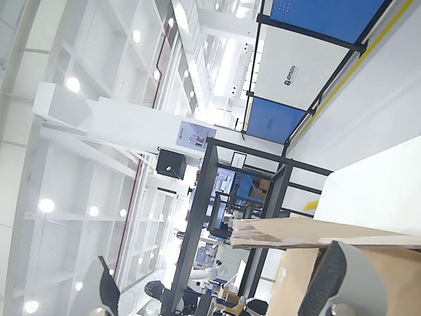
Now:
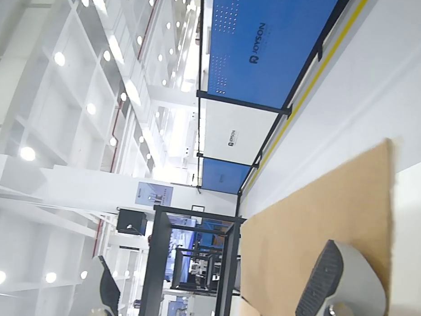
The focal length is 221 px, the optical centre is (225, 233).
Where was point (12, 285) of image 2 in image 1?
[60, 214]
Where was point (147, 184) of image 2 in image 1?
[189, 124]
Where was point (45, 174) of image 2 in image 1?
[91, 106]
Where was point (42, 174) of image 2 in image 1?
[87, 106]
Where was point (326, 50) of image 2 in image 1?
out of view
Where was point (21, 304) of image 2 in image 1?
[71, 229]
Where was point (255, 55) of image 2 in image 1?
out of view
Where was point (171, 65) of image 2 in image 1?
out of view
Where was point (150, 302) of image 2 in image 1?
[193, 231]
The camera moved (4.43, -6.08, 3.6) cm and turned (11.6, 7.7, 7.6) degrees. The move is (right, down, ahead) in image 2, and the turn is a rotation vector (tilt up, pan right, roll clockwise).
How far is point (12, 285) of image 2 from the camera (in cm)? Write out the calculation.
Same point in image 1: (60, 214)
Lens distortion: too large to triangulate
Depth by eye ≈ 378.9 cm
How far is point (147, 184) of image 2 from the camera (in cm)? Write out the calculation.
Same point in image 1: (189, 124)
Lens distortion: small
With the camera's turn undone = (189, 124) rotated by (-11.6, -7.7, -7.6) degrees = (151, 180)
Disparity in x = 151 − 147 = 4 px, too small to triangulate
Depth by eye ≈ 343.5 cm
